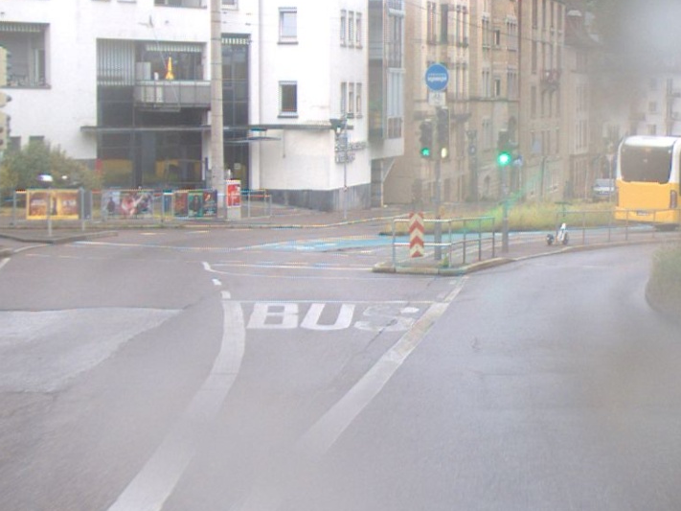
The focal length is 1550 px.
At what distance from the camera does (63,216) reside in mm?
48776

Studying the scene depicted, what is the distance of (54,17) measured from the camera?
210 feet

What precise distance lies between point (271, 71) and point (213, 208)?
811 inches

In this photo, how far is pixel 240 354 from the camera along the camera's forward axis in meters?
15.9

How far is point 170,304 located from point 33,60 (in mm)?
44541

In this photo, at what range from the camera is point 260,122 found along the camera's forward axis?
7211cm

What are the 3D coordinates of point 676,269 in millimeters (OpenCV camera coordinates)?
(4925, 205, 22348)

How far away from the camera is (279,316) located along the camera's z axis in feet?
66.8

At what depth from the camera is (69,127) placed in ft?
212

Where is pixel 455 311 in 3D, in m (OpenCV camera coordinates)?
(1.59, 0.73, 21.34)

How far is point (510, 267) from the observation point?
3364cm

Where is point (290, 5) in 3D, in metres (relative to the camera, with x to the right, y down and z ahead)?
(-2.26, -10.94, 71.42)

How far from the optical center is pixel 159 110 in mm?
66860

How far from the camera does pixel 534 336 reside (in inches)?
700

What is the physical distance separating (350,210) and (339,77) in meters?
6.14
